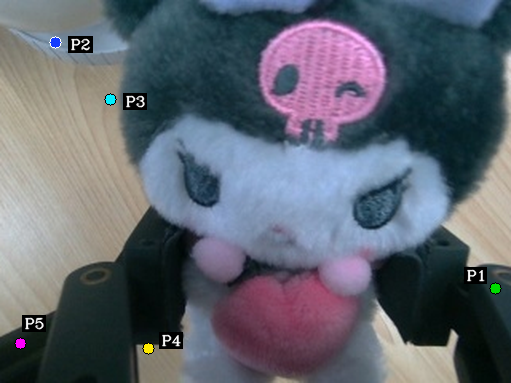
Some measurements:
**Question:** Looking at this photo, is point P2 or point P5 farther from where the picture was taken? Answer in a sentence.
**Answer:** Comparing point P2 with point P5, the object at greater depth is point P2.

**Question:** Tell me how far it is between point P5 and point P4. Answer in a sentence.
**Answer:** The segment joining point P5 and point P4 has a length of 162 millimeters.

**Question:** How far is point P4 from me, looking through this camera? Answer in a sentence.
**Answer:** The camera sees point P4 at a depth of 207 millimeters.

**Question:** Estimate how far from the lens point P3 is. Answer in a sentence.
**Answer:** Looking through the camera, point P3 is about 212 millimeters away.

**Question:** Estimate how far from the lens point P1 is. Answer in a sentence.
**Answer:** The estimated depth of point P1 from the camera is 65 millimeters.

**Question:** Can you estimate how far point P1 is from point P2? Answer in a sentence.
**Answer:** The estimated distance from point P1 to point P2 is 235 millimeters.

